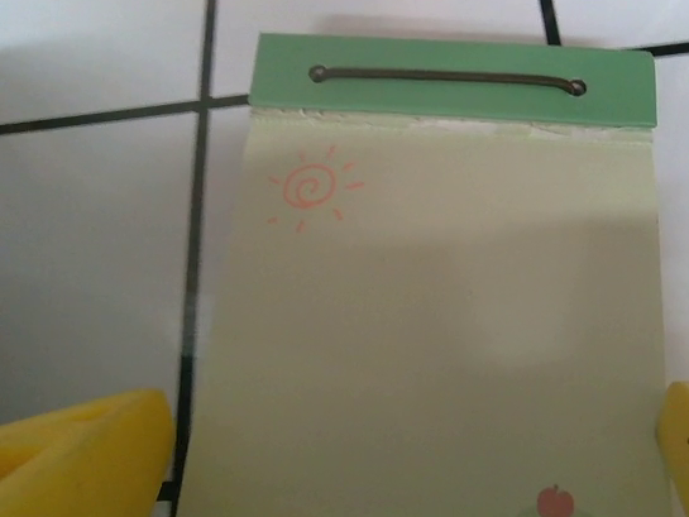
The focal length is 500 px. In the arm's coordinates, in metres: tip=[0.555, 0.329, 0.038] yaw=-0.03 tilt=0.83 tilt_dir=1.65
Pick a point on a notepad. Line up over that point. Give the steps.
Notepad: pixel (436, 343)
Where the gripper would land: (416, 413)
Offset right in the image ~ 0.005 m
Offset up in the image ~ 0.013 m
Image right, in the arm's axes = (cos(yaw), sin(yaw)) = (cos(-0.03), sin(-0.03)) = (1.000, -0.030)
Image up, in the arm's axes = (-sin(yaw), cos(yaw)) = (0.030, 1.000)
Move = offset right * image right + offset up * image up = 0.005 * (1.000, -0.030) + 0.013 * (0.030, 1.000) = (0.005, 0.013) m
Goal = tip + move = (0.555, 0.329) + (0.005, 0.013) = (0.560, 0.342) m
Length of the move = sqrt(0.005**2 + 0.013**2) = 0.014 m
Already lined up (within 0.02 m)? 0.014 < 0.02, so yes
